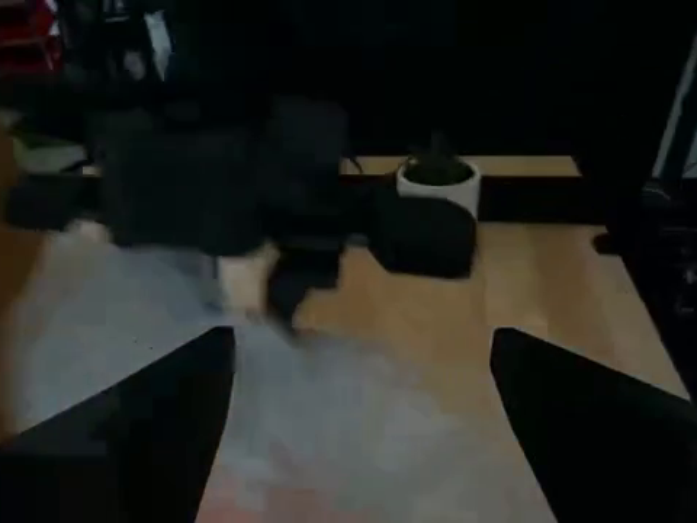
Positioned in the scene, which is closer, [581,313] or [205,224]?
[205,224]

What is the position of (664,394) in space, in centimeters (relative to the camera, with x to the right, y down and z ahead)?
(4.9, 2.1, 7.5)

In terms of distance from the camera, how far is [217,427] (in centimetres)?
9.1

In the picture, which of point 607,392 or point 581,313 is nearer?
point 607,392

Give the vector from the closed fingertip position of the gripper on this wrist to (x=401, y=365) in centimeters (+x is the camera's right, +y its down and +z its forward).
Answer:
(3.5, 5.6, 23.6)

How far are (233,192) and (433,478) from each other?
0.214 metres

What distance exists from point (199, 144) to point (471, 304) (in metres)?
0.320

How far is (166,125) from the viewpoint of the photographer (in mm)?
127

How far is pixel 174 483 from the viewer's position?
7.3 cm

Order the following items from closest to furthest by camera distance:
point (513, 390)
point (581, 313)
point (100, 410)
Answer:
point (100, 410) < point (513, 390) < point (581, 313)

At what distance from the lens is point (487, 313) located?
39.2 centimetres

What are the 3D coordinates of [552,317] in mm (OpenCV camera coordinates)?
(160, 44, 380)

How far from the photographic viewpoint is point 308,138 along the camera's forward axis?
0.405ft

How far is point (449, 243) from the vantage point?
0.173 meters

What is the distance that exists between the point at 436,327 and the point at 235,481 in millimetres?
190

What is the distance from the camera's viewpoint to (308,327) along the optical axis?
0.389 meters

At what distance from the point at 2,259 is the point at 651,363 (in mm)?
413

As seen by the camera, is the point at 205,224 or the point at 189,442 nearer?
the point at 189,442

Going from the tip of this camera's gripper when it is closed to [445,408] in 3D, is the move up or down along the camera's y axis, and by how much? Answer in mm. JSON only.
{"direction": "down", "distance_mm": 76}

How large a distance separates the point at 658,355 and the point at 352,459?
0.227 meters

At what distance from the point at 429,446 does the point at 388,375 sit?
0.064m

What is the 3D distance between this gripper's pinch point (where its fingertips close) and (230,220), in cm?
5.3

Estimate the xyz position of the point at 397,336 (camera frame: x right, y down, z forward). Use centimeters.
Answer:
(3.8, 5.9, 37.4)

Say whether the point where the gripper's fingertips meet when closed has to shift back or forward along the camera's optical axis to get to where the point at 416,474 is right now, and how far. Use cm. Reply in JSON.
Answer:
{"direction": "forward", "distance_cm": 16.0}

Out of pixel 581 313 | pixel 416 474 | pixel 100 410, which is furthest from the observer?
pixel 581 313

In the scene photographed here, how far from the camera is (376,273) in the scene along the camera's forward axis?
0.450m

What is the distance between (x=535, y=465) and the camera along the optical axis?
3.60 inches
